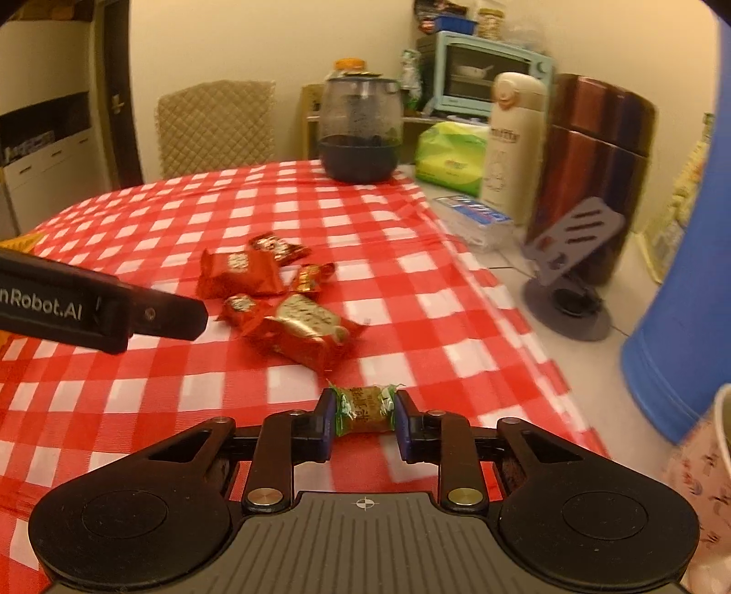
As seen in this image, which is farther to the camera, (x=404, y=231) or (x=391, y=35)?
(x=391, y=35)

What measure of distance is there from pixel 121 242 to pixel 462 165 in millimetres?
480

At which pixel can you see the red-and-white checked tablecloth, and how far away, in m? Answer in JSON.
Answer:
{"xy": [411, 292], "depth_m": 0.260}

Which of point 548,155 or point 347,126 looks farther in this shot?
point 347,126

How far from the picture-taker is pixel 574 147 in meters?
0.240

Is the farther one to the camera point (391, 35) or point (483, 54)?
point (391, 35)

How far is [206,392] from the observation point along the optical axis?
0.593ft

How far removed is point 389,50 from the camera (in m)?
1.047

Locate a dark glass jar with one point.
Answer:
[359, 130]

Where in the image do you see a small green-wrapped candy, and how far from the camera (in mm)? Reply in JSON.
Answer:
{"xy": [365, 407], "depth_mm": 145}

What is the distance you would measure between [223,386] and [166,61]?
4.824 feet

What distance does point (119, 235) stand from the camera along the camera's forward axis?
352 millimetres

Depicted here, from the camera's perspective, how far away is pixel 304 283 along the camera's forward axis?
24.0 centimetres

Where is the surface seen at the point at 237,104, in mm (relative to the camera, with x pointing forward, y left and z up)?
(935, 429, 713)

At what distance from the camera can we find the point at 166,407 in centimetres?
16.9

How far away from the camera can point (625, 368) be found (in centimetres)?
19.7

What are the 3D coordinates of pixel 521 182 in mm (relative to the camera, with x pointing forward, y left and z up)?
(353, -187, 157)

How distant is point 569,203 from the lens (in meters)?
0.270

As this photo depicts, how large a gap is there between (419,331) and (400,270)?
0.246 ft

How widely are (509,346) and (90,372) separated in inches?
11.59
